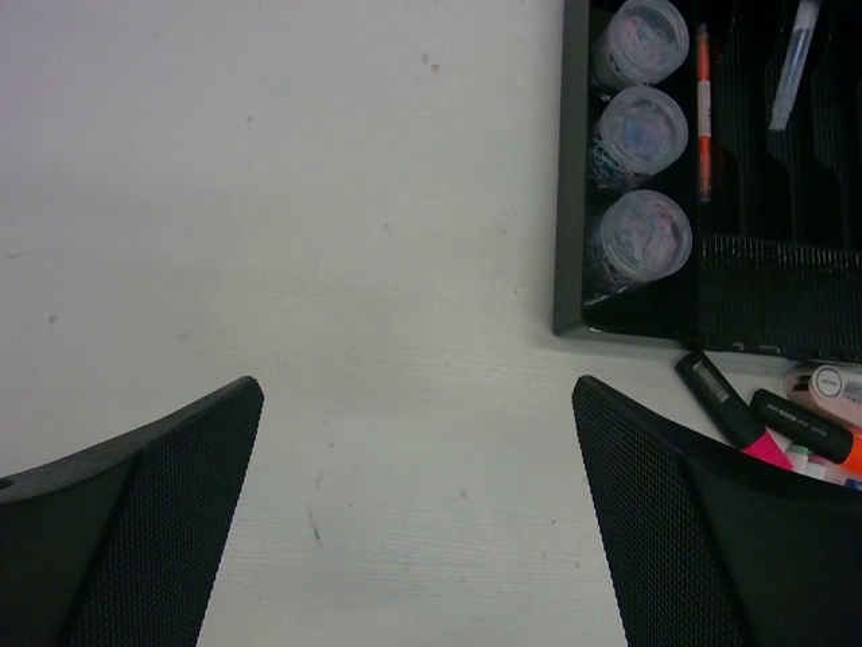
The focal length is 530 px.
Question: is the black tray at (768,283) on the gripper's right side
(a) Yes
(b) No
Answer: a

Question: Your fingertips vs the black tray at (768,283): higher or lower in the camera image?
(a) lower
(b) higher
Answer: a

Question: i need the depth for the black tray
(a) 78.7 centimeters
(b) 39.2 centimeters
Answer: b

